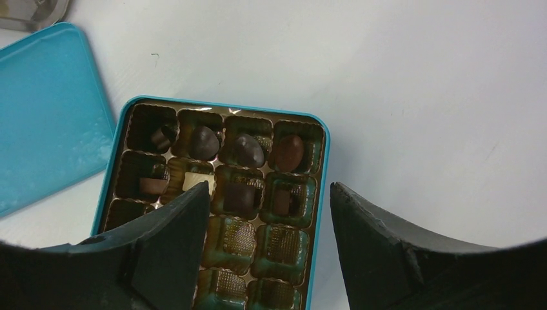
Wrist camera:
Q1. Would you need to subtract from the teal lid's x-coordinate to reach the centre's x?
A1. no

Q2. If we cropped this photo down to only its right half, would the teal lid still be in it?
A2. no

